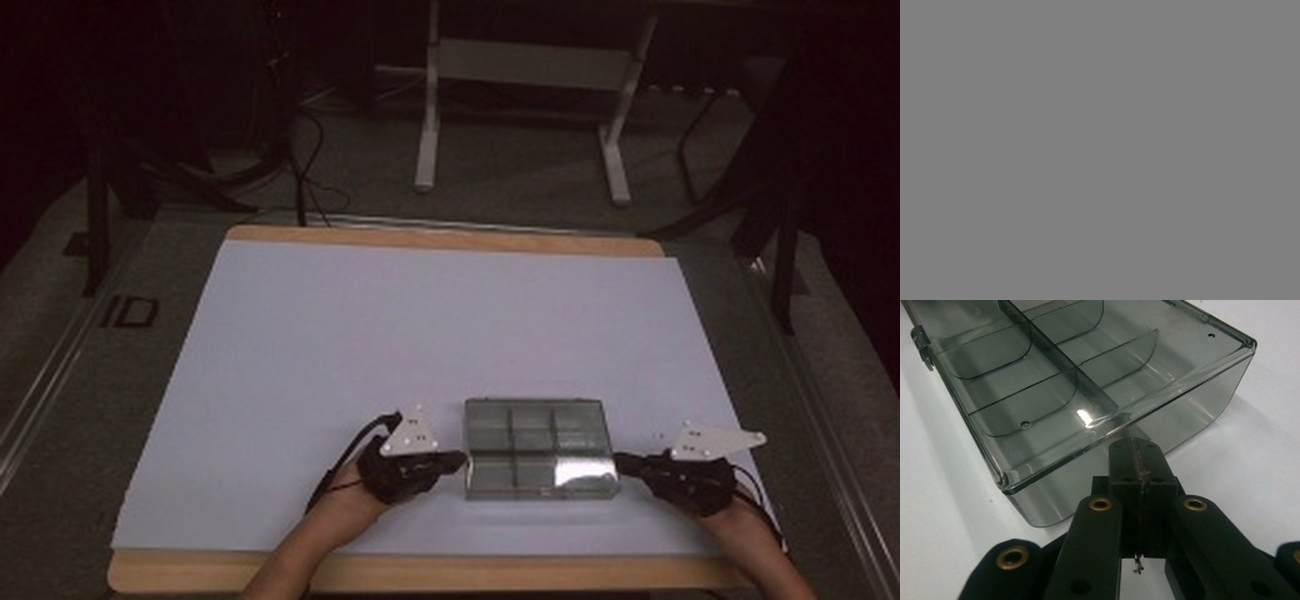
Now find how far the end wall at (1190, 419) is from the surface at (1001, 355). 0.130 meters.
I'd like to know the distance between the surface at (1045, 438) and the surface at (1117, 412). 0.063 meters.
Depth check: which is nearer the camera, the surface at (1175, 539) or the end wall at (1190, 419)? The surface at (1175, 539).
